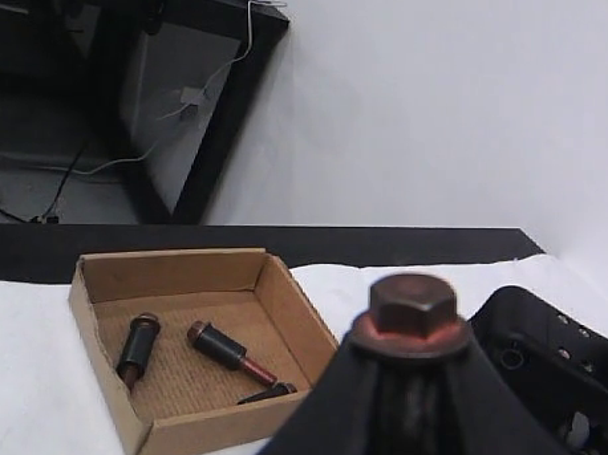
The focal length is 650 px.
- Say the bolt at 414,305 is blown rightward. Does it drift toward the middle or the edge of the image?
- The edge
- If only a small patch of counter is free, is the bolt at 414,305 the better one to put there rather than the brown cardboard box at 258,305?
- Yes
